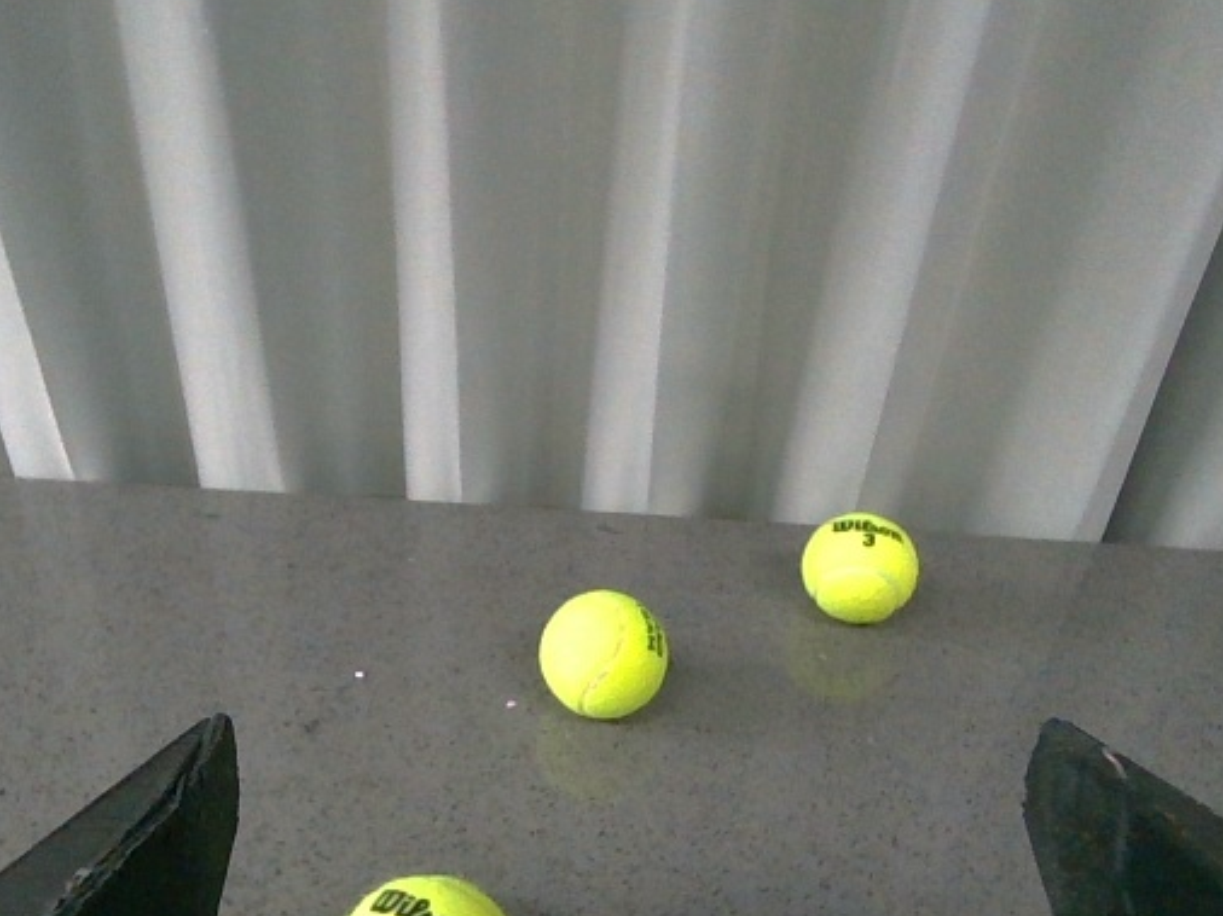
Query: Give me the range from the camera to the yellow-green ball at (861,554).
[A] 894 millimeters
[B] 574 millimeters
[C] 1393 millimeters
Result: B
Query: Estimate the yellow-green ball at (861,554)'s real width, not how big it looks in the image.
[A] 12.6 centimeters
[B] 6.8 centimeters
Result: B
